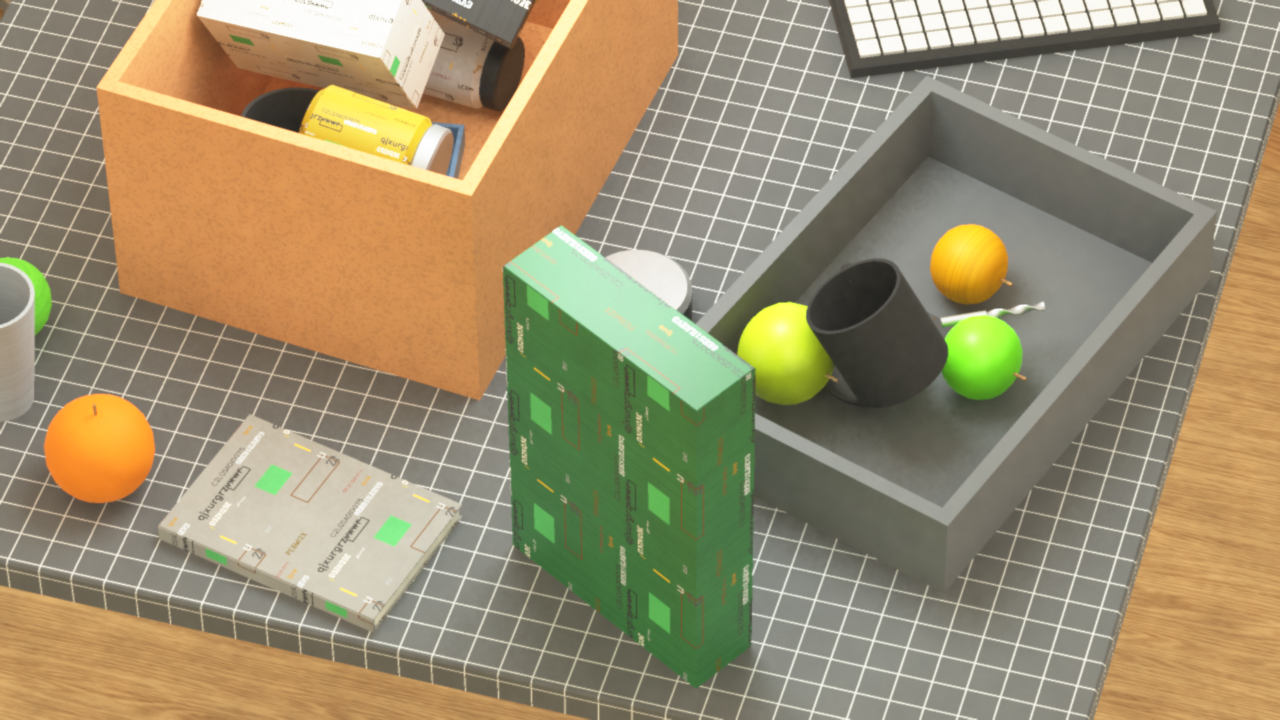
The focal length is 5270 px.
Could you estimate how far the book at (311,522) is from the camera? Answer in centimetres. No need to be exact. Write numbers in words.
=> Three hundred eighty-six centimetres
Give the depth of the box at (630,455) relative to the camera. Answer in centimetres. No need to be exact. Write numbers in words.
=> Three hundred sixty-five centimetres
In this image, is the mug at (877,332) over 200 centimetres away from the camera? (yes/no)
=> Yes
